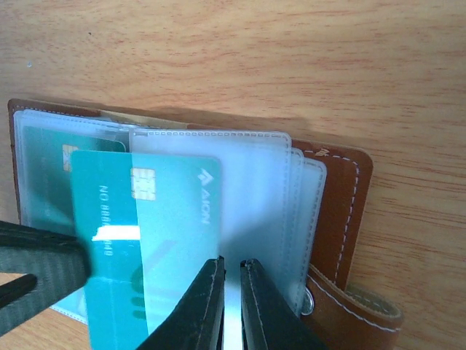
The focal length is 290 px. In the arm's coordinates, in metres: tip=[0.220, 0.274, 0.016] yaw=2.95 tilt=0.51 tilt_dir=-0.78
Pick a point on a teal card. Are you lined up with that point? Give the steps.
Teal card: at (148, 208)
Spot straight below the gripper: (232, 274)
Error right in the picture ≈ -0.028 m
Error up in the picture ≈ 0.021 m
Picture right, in the arm's axes = (cos(yaw), sin(yaw)) = (cos(2.95), sin(2.95)) = (-0.982, 0.190)
Picture up, in the arm's axes = (-sin(yaw), cos(yaw)) = (-0.190, -0.982)
Move = error right * picture right + error up * picture up = -0.028 * (-0.982, 0.190) + 0.021 * (-0.190, -0.982) = (0.024, -0.026) m
Target = tip + move = (0.220, 0.274) + (0.024, -0.026) = (0.244, 0.248) m
Length of the move = sqrt(0.024^2 + (-0.026)^2) = 0.035 m
Lined up (within 0.02 m)? 0.035 >= 0.02, so no
